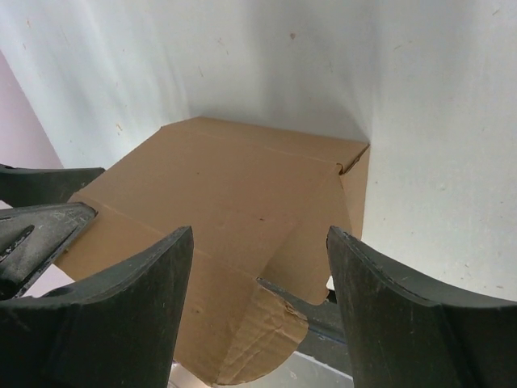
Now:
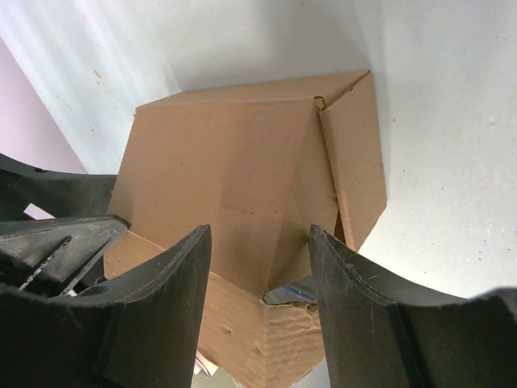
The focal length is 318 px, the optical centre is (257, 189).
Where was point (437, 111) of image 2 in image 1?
[406, 178]
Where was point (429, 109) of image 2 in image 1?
[400, 176]
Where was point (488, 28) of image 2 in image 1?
[435, 130]
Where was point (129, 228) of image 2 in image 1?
moved
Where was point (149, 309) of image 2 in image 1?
on the gripper
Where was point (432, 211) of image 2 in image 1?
[405, 249]
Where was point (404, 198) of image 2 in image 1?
[384, 239]
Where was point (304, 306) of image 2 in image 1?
moved
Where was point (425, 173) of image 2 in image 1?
[399, 221]
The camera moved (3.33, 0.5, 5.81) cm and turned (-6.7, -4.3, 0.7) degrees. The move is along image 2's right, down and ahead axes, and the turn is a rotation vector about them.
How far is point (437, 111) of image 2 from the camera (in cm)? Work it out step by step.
Same point in image 1: (406, 178)
Lens distortion: small
Without the rotation = (406, 178) rotated by (6.7, 4.3, -0.7) degrees = (438, 137)
Parallax in y = 137 − 111 = 26 px
Pixels from centre = 137 − 189 = -52 px
Depth = (focal length × move down − pixels from centre × move ahead) / parallax = (318 × 0.5 − (-52) × 5.81) / 26 = (159 − (-302.12)) / 26 = 461.12 / 26 = 17.7 cm
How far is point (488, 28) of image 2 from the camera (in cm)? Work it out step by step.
Same point in image 1: (435, 130)
Lens distortion: small
Without the rotation = (435, 130) rotated by (6.7, 4.3, -0.7) degrees = (473, 84)
Parallax in y = 84 − 28 = 56 px
Pixels from centre = 84 − 189 = -105 px
Depth = (focal length × move down − pixels from centre × move ahead) / parallax = (318 × 0.5 − (-105) × 5.81) / 56 = (159 − (-610.05)) / 56 = 769.05 / 56 = 13.7 cm
